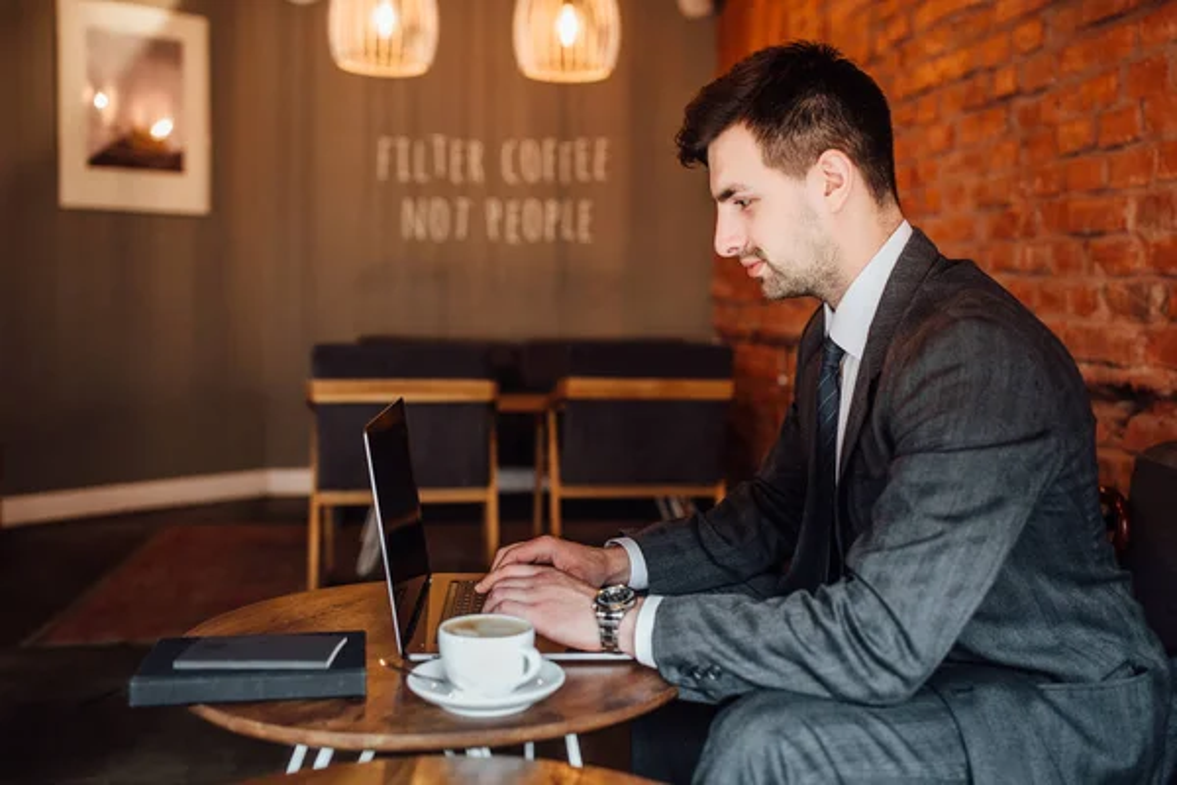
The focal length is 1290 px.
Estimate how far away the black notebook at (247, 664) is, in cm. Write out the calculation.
Opposite edges: (130, 677), (366, 667)
True size ≈ 25.0 cm
Size in pixels = √((366 − 130)² + (677 − 667)²) = 236 px
Depth = focal length × true size / size in pixels = 1290 × 25.0 / 236 = 136.7 cm
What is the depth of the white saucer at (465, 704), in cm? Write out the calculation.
Opposite edges: (405, 683), (563, 684)
True size ≈ 16.5 cm
Size in pixels = √((563 − 405)² + (684 − 683)²) = 158 px
Depth = focal length × true size / size in pixels = 1290 × 16.5 / 158 = 134.7 cm
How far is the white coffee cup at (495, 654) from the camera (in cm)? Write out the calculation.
Opposite edges: (439, 656), (541, 656)
True size ≈ 10.6 cm
Size in pixels = 541 − 439 = 102 px
Depth = focal length × true size / size in pixels = 1290 × 10.6 / 102 = 134.1 cm
